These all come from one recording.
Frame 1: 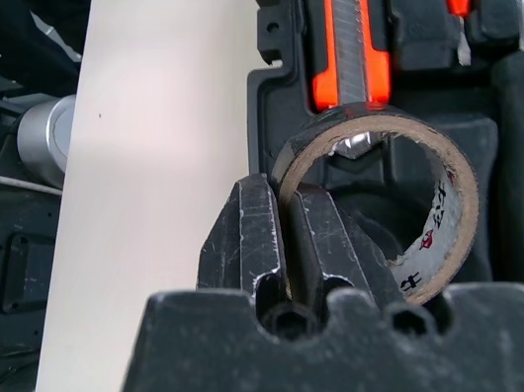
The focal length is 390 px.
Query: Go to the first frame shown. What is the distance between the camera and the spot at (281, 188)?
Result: approximately 8.5 cm
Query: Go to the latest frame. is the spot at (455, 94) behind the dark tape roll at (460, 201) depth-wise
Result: yes
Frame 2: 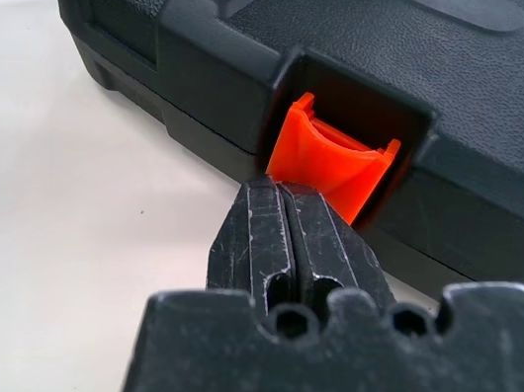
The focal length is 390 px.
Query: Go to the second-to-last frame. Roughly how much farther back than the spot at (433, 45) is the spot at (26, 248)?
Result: approximately 14.1 cm
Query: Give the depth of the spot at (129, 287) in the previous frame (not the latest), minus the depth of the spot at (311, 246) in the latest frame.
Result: 10.7 cm
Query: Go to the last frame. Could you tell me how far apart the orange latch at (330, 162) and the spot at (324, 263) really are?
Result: approximately 3.3 cm
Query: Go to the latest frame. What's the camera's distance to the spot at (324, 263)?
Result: approximately 6.3 cm
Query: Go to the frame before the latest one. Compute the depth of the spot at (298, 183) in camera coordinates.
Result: approximately 8.5 cm
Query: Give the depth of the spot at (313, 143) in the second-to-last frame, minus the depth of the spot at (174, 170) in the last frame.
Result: -6.4 cm
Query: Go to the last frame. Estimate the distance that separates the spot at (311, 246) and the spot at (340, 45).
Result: approximately 5.4 cm
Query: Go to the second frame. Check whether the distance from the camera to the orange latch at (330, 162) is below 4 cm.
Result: no
